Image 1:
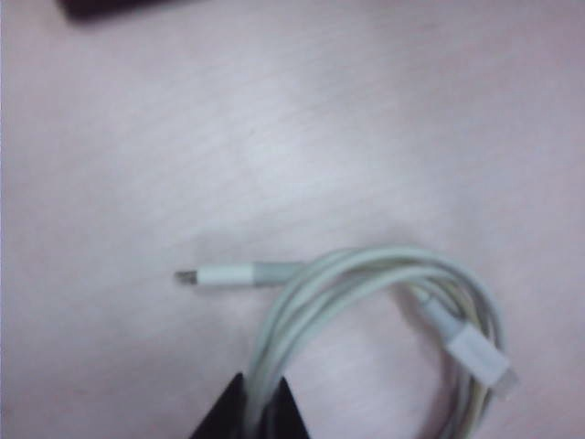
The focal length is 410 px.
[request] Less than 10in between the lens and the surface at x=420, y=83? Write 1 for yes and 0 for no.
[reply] 1
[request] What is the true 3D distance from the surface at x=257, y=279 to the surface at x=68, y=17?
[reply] 3.3in
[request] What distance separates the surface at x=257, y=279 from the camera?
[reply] 4.5in
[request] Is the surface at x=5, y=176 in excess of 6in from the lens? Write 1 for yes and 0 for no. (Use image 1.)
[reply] 0
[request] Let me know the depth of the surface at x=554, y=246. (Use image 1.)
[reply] 5.4in
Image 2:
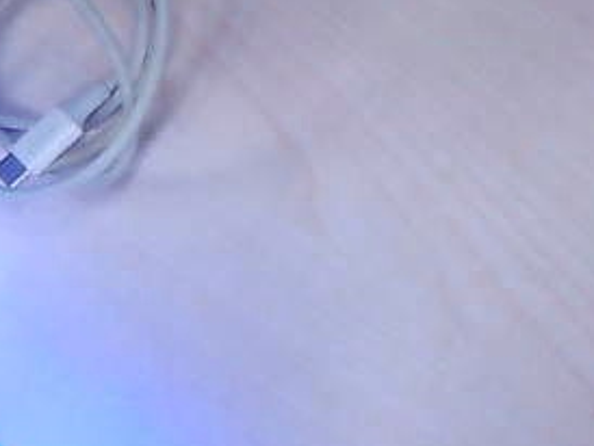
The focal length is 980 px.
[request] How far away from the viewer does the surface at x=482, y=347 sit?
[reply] 9.2in
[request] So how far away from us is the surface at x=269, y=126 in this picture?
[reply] 9.6in
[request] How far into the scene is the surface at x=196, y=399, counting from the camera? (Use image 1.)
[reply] 4.4in
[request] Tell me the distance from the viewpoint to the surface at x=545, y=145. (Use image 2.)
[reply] 9.1in
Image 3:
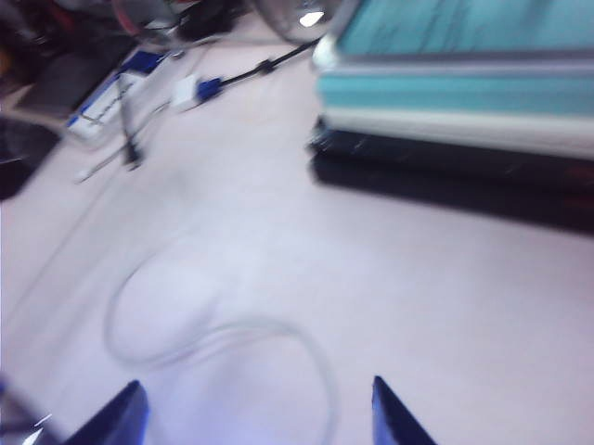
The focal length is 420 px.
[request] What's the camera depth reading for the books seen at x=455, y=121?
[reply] 12.8in
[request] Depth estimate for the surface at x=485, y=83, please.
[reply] 11.7in
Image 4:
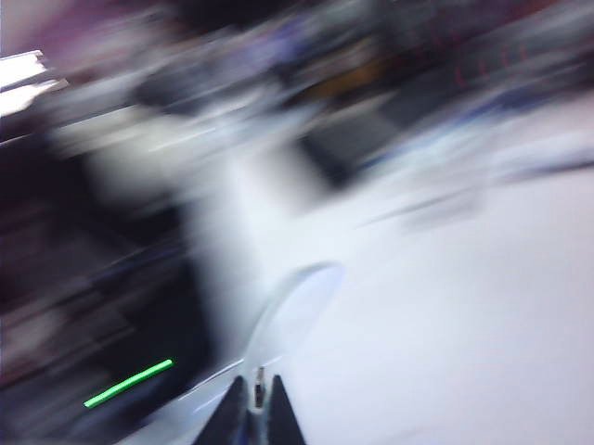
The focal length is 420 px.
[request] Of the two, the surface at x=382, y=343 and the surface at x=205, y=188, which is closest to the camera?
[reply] the surface at x=382, y=343
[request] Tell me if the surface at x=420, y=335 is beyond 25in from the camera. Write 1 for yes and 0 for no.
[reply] 0
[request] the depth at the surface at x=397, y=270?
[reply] 22.0in
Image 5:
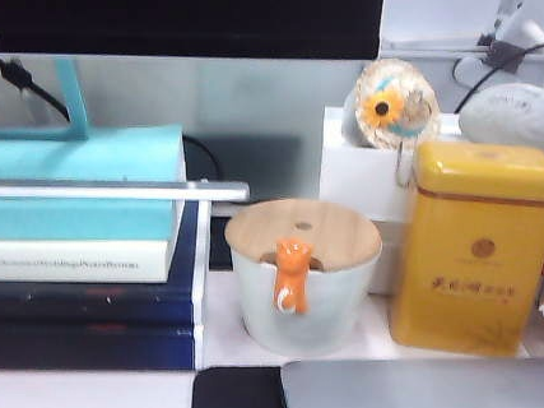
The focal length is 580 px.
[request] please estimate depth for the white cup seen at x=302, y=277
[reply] 13.3in
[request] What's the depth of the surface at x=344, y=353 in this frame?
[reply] 15.5in
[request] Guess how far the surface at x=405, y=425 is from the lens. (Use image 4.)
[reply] 15.9in
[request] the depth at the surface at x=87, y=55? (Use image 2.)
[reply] 9.9in
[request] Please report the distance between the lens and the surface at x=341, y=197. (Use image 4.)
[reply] 30.2in
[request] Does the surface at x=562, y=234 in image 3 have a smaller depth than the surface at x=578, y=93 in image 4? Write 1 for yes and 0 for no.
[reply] 1
